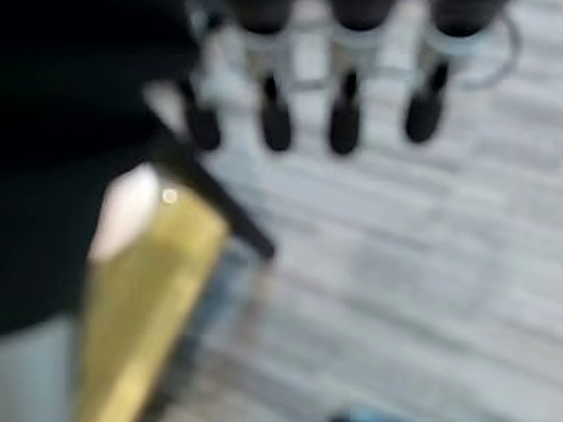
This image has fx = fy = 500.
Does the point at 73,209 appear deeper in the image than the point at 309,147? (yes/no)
no
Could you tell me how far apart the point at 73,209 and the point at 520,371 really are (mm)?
About 567 mm.
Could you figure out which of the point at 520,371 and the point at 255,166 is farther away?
The point at 255,166 is deeper.
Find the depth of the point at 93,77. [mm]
It's about 64 mm away.
